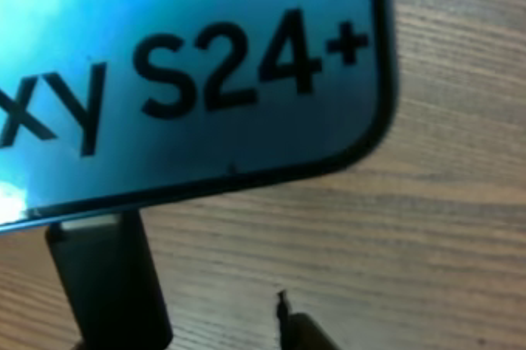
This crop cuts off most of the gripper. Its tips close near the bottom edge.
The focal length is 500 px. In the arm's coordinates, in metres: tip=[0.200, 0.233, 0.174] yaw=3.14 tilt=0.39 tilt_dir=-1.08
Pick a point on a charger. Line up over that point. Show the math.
Charger: pixel (107, 285)
Going straight down, the gripper lands at: (283, 187)
Offset right in the picture ≈ -0.008 m
Offset up in the picture ≈ 0.021 m (as if seen from straight overhead; perspective puts the point's pixel below the landing spot)
Picture right, in the arm's axes = (cos(yaw), sin(yaw)) = (cos(3.14), sin(3.14)) = (-1.000, 0.002)
Picture up, in the arm's axes = (-sin(yaw), cos(yaw)) = (-0.002, -1.000)
Move = offset right · picture right + offset up · picture up = -0.008 · (-1.000, 0.002) + 0.021 · (-0.002, -1.000) = (0.008, -0.021) m
Target = tip + move = (0.200, 0.233) + (0.008, -0.021) = (0.208, 0.212) m
Distance to move = √(0.008² + (-0.021)²) = 0.022 m
Lined up already (within 0.02 m)? 0.022 ≥ 0.02, so no
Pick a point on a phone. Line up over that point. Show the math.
Phone: pixel (70, 48)
Going straight down, the gripper lands at: (283, 187)
Offset right in the picture ≈ -0.006 m
Offset up in the picture ≈ 0.049 m
Picture right, in the arm's axes = (cos(yaw), sin(yaw)) = (cos(3.14), sin(3.14)) = (-1.000, 0.002)
Picture up, in the arm's axes = (-sin(yaw), cos(yaw)) = (-0.002, -1.000)
Move = offset right · picture right + offset up · picture up = -0.006 · (-1.000, 0.002) + 0.049 · (-0.002, -1.000) = (0.006, -0.049) m
Target = tip + move = (0.200, 0.233) + (0.006, -0.049) = (0.206, 0.184) m
Distance to move = √(0.006² + (-0.049)²) = 0.049 m
Lined up already (within 0.02 m)? 0.049 ≥ 0.02, so no
